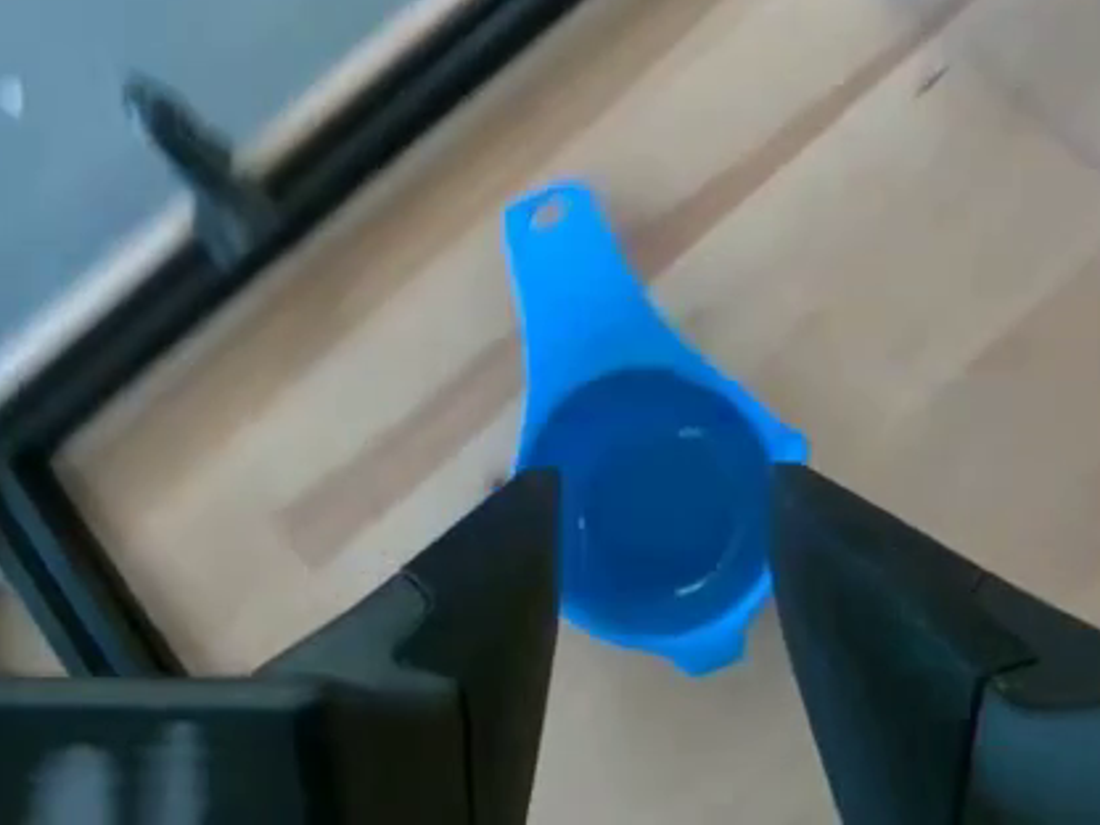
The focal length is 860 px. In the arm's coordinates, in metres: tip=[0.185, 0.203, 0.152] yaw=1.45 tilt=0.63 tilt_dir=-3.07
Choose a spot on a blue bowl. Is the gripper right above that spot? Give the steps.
Blue bowl: pixel (649, 509)
Going straight down, the gripper lands at: (700, 552)
Error right in the picture ≈ -0.015 m
Error up in the picture ≈ 0.012 m
Picture right, in the arm's axes = (cos(yaw), sin(yaw)) = (cos(1.45), sin(1.45)) = (0.121, 0.993)
Picture up, in the arm's axes = (-sin(yaw), cos(yaw)) = (-0.993, 0.121)
Move = error right × picture right + error up × picture up = -0.015 × (0.121, 0.993) + 0.012 × (-0.993, 0.121) = (-0.014, -0.013) m
Target = tip + move = (0.185, 0.203) + (-0.014, -0.013) = (0.171, 0.190) m
Distance to move = √((-0.014)² + (-0.013)²) = 0.019 m
Lined up (within 0.02 m)? 0.019 < 0.02, so yes
